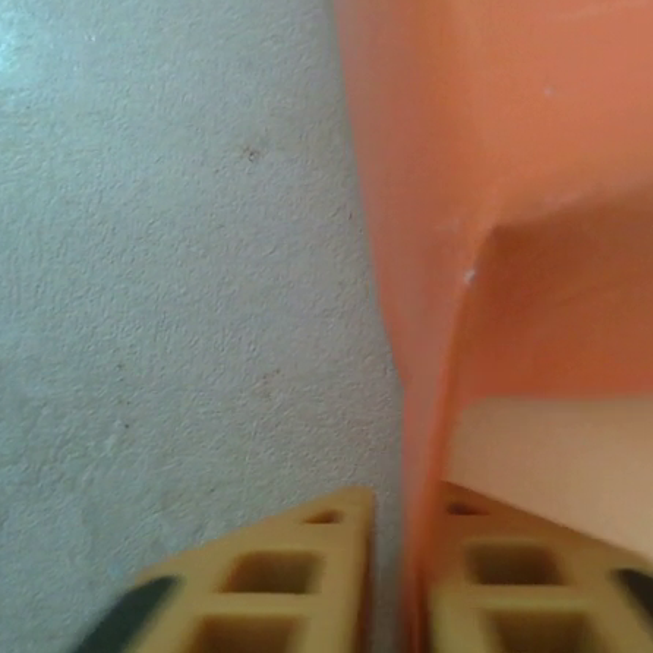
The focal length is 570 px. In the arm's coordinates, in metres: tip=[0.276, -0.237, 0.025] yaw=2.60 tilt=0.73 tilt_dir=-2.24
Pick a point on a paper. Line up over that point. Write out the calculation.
Paper: at (423, 393)
Spot straight below the gripper: (384, 504)
Error right in the picture ~ 0.008 m
Error up in the picture ~ 0.020 m
Picture right, in the arm's axes = (cos(yaw), sin(yaw)) = (cos(2.60), sin(2.60)) = (-0.857, 0.516)
Picture up, in the arm's axes = (-sin(yaw), cos(yaw)) = (-0.516, -0.857)
Move = error right * picture right + error up * picture up = 0.008 * (-0.857, 0.516) + 0.020 * (-0.516, -0.857) = (-0.017, -0.013) m
New position = tip + move = (0.276, -0.237) + (-0.017, -0.013) = (0.259, -0.250) m
Length of the move = sqrt((-0.017)**2 + (-0.013)**2) = 0.021 m
Lined up to begin with (within 0.02 m)? 0.021 >= 0.02, so no
